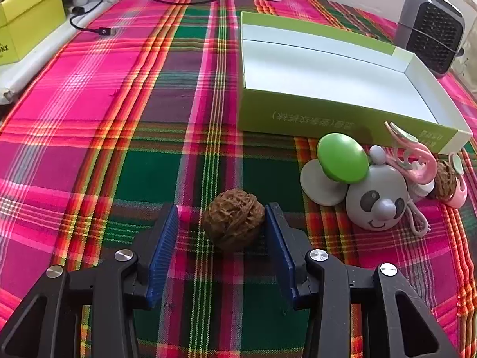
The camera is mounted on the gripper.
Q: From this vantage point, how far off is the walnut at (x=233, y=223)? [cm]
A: About 10.4 cm.
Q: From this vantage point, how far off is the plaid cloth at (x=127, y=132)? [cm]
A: About 16.1 cm.
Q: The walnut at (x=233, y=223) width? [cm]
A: About 3.0 cm.
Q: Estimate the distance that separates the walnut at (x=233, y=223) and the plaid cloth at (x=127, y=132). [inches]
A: About 4.0 in.
